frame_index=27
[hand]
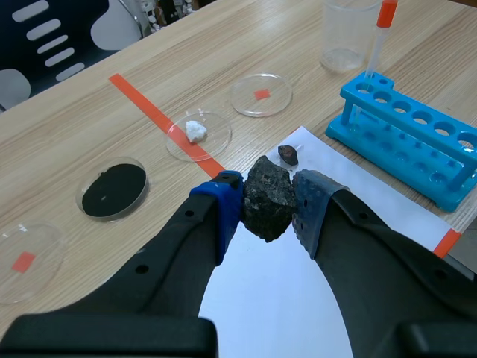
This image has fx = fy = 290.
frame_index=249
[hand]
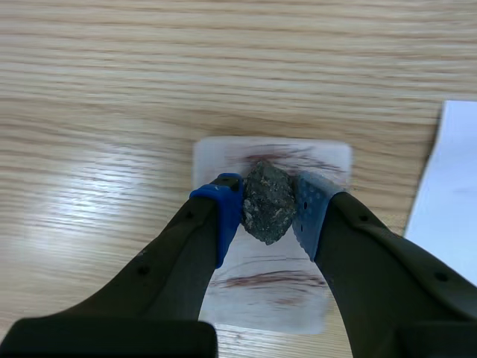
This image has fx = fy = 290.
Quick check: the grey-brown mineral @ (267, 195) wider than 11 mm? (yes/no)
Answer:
Yes
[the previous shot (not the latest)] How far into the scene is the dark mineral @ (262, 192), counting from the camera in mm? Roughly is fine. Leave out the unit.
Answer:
115
